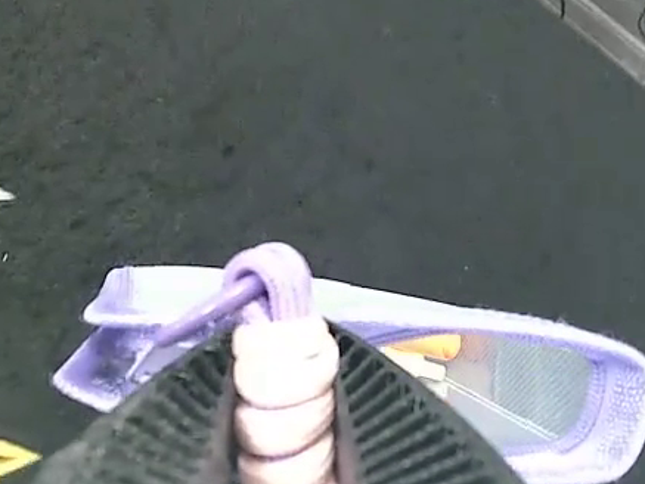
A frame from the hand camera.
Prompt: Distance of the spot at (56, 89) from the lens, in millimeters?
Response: 344 mm

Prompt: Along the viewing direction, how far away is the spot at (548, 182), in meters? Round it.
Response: 0.40 m

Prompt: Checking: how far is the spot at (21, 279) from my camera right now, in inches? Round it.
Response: 12 in

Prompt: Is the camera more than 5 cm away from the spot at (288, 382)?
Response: yes

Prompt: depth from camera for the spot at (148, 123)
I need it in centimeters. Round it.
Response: 35 cm

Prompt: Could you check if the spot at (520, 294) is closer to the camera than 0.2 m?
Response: no

